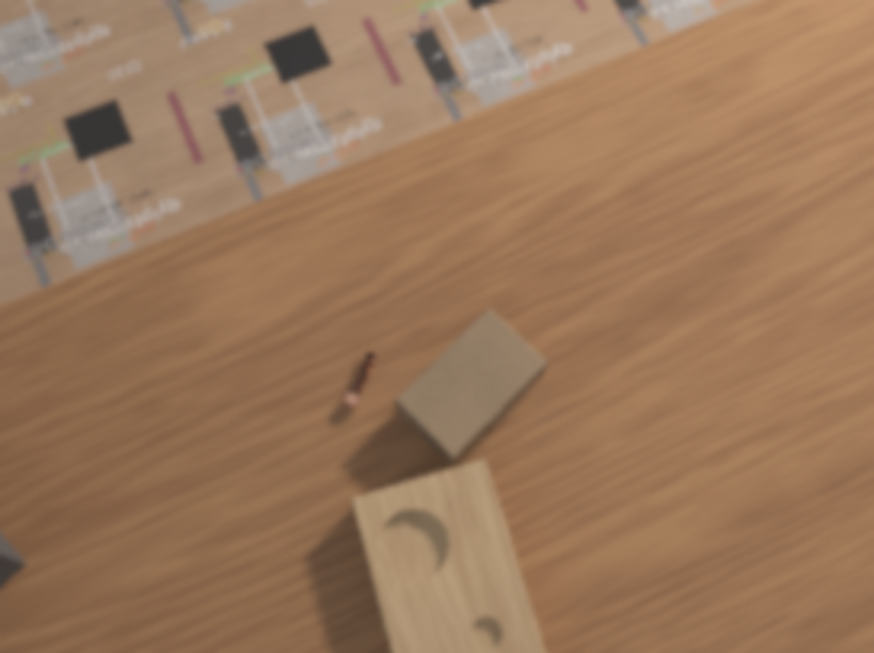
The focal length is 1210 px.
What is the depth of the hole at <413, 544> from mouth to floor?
5 mm.

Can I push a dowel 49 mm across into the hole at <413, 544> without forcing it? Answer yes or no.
No.

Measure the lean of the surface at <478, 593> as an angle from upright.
90°.

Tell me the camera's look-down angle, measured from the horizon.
72°.

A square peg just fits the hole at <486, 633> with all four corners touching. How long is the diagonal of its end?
13 mm.

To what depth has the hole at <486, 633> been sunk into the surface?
3 mm.

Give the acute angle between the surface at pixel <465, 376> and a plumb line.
90°.

